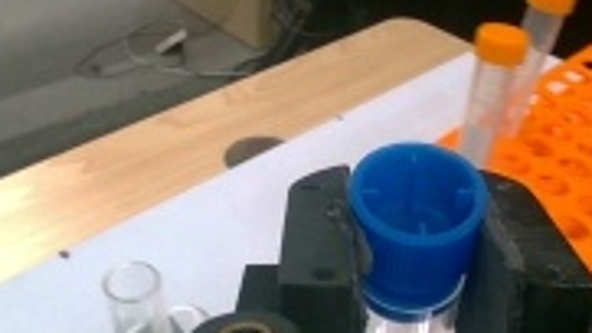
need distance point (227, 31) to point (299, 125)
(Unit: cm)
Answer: approximately 163.8 centimetres
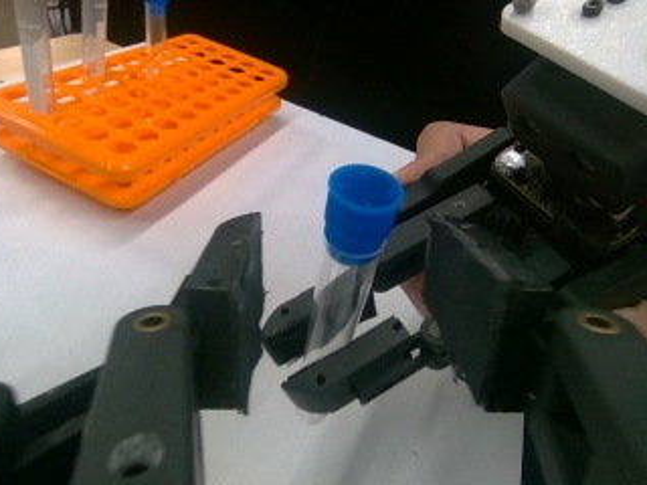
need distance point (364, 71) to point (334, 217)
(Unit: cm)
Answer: approximately 100.6 centimetres
